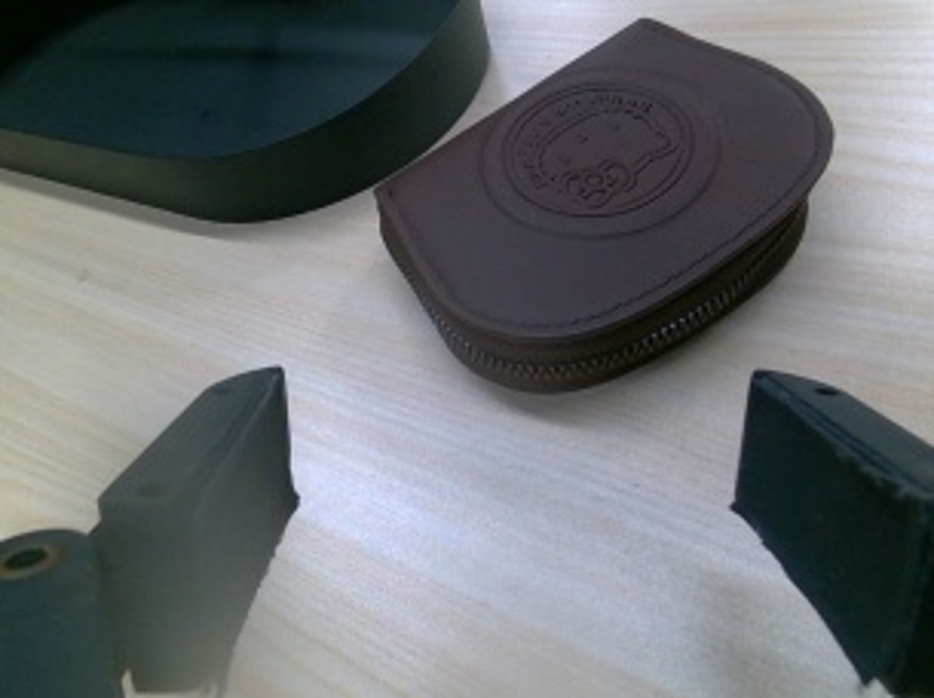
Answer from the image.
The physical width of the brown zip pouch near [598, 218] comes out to 4 inches.
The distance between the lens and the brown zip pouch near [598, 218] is 6 inches.
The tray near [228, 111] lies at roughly 11 inches from the camera.
